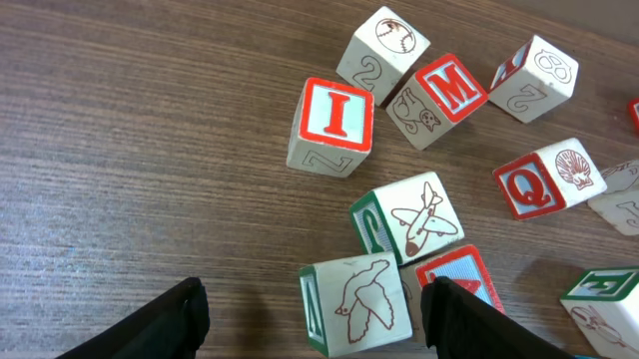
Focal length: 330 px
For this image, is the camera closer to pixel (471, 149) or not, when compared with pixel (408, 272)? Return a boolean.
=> False
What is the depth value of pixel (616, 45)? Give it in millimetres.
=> Roughly 257 millimeters.
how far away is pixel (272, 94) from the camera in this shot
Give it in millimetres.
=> Roughly 167 millimeters.
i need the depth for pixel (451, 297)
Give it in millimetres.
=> Roughly 84 millimeters.
